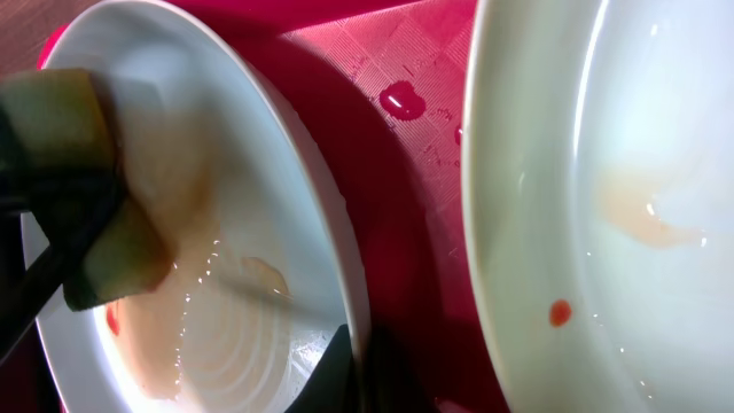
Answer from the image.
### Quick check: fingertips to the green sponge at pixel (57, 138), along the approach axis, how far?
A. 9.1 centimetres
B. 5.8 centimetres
B. 5.8 centimetres

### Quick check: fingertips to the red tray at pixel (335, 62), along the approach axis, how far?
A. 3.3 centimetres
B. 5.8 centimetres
A. 3.3 centimetres

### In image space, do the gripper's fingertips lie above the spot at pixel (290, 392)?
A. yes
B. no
A. yes

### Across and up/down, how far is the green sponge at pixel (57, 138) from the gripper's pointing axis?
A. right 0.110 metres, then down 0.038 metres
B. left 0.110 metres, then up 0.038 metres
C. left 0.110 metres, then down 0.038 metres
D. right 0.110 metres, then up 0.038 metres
B. left 0.110 metres, then up 0.038 metres

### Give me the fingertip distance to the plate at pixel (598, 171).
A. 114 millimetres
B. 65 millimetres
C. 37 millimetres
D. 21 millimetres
B. 65 millimetres

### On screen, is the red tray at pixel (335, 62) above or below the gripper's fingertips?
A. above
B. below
A. above

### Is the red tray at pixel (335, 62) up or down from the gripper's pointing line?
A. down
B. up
B. up

